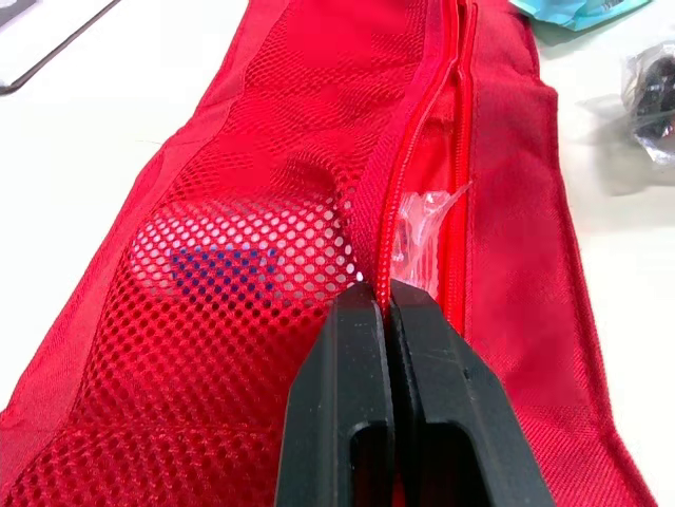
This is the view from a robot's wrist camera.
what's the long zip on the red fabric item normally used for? It opens and closes the compartment so things inside stay put.
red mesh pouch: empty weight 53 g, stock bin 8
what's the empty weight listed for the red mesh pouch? 53 g
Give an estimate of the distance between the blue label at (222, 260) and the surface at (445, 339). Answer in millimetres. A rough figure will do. 78 mm
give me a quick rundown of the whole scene A red fabric piece with a mesh panel and a partly open zip lies on a white surface, with black gripper fingers at its zip edge. Clear plastic shows in the opening, and something white and blue is visible through the mesh. A teal packet and a dark item in clear plastic sit at the upper right.
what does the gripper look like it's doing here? It seems to be working at the zipper edge of a red mesh pouch, likely opening or closing it.
